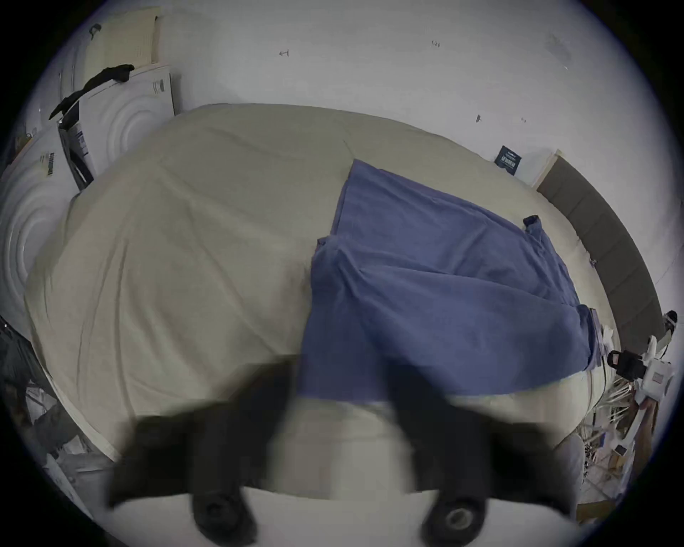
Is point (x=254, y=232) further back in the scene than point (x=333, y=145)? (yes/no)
no
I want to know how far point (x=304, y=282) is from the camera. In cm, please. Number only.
18.9
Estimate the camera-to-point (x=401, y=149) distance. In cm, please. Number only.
45.0
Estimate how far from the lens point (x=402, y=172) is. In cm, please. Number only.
35.7
